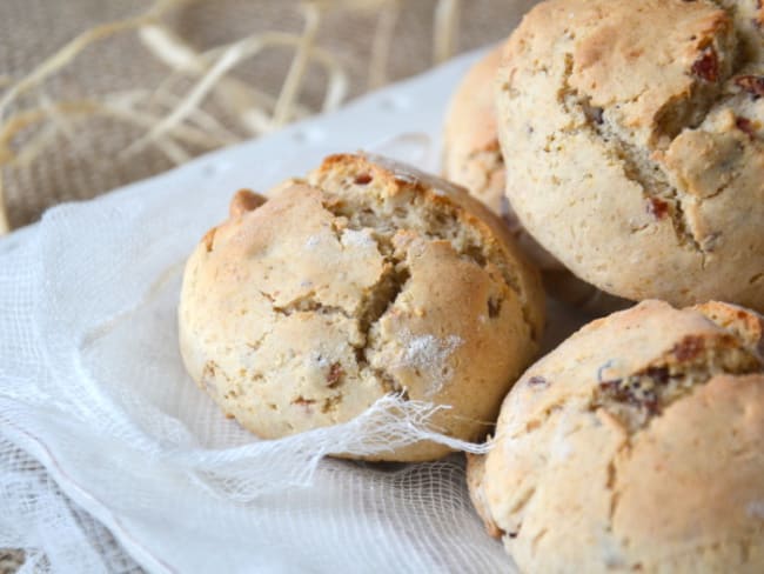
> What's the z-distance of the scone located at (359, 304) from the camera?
Close to 26.8 centimeters.
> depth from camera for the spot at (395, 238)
27.7 centimeters.
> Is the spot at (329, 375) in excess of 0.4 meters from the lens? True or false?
false
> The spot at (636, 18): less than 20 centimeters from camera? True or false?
false
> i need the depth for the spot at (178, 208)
Estimated at 33.3 centimeters.
